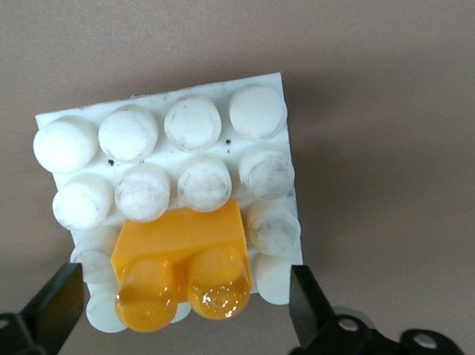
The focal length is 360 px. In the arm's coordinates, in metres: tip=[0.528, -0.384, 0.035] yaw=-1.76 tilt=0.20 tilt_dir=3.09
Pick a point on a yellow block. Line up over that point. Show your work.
Yellow block: pixel (181, 267)
Where the gripper would land: (188, 273)
Offset right in the image: about -0.002 m
Offset up in the image: about 0.006 m
Image right, in the arm's axes = (cos(yaw), sin(yaw)) = (cos(-1.76), sin(-1.76)) = (-0.188, -0.982)
Image up, in the arm's axes = (-sin(yaw), cos(yaw)) = (0.982, -0.188)
Move = offset right * image right + offset up * image up = -0.002 * (-0.188, -0.982) + 0.006 * (0.982, -0.188) = (0.006, 0.001) m
Goal = tip + move = (0.528, -0.384) + (0.006, 0.001) = (0.534, -0.383) m
Length of the move = sqrt(0.006^2 + 0.001^2) = 0.006 m
Lined up already (within 0.02 m)? 0.006 < 0.02, so yes
